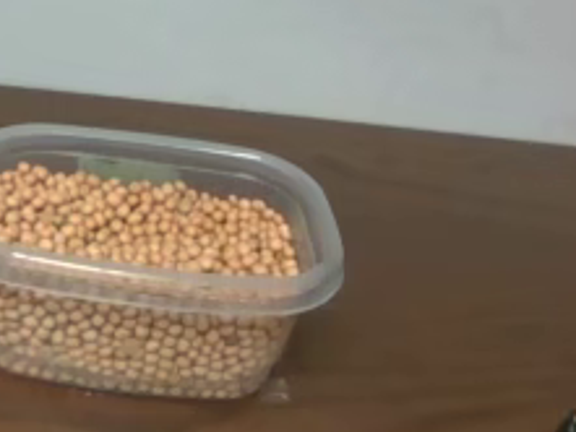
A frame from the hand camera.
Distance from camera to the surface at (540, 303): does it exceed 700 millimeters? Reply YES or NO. NO
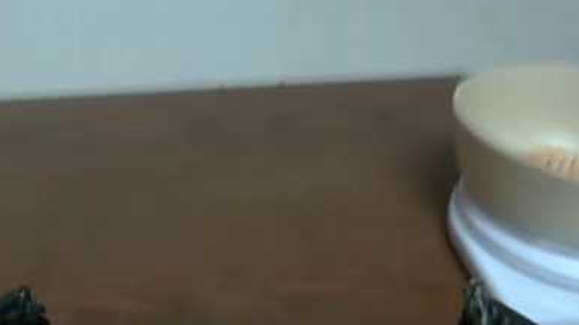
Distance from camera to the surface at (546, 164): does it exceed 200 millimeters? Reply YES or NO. YES
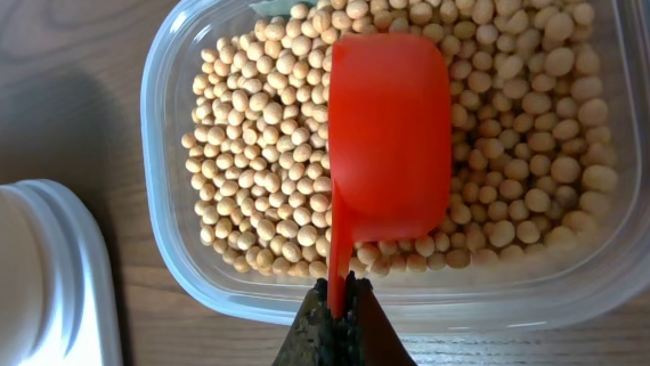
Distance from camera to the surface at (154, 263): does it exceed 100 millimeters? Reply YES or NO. YES
